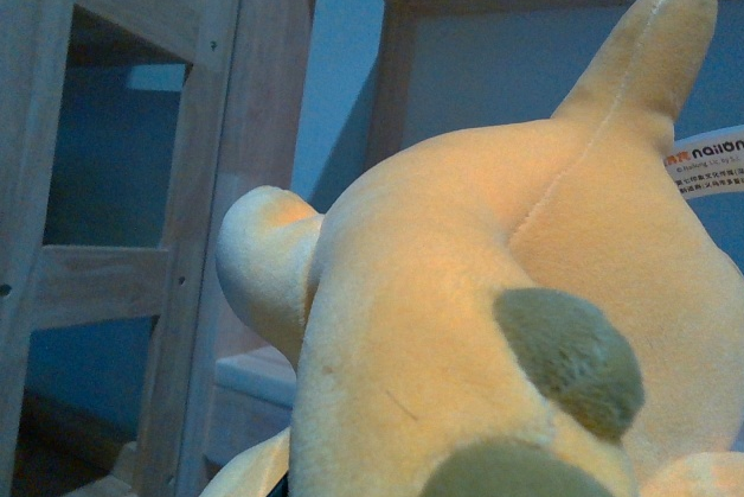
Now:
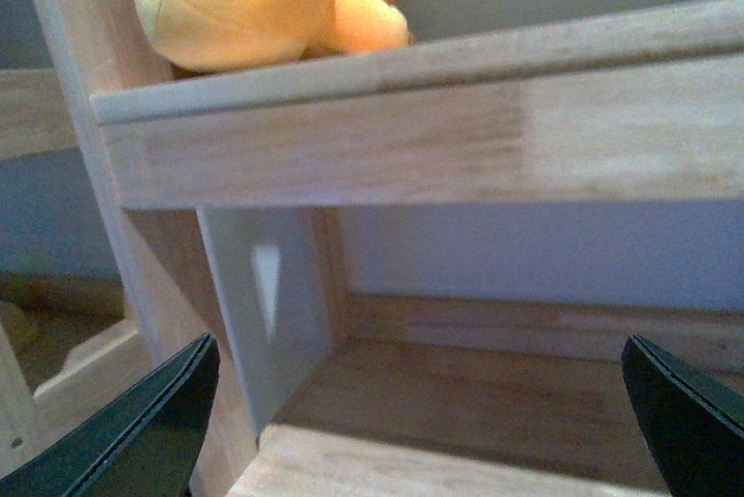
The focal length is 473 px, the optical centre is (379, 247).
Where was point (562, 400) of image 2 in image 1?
out of view
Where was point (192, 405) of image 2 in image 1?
on the gripper
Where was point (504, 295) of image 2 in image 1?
out of view
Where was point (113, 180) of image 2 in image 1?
[204, 430]
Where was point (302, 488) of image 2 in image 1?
out of view
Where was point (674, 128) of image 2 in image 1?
out of view
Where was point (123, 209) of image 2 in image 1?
[202, 455]
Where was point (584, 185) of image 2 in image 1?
out of view
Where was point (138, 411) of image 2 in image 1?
on the gripper
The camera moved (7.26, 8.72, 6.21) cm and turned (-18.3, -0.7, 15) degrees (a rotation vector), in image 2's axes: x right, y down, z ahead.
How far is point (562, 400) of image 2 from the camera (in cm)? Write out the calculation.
Match in image 1: out of view, so can't triangulate
Depth by eye ≈ 46.8 cm
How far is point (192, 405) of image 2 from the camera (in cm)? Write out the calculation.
Match in image 1: it moves with the camera, so can't triangulate
Depth by eye ≈ 8.8 cm
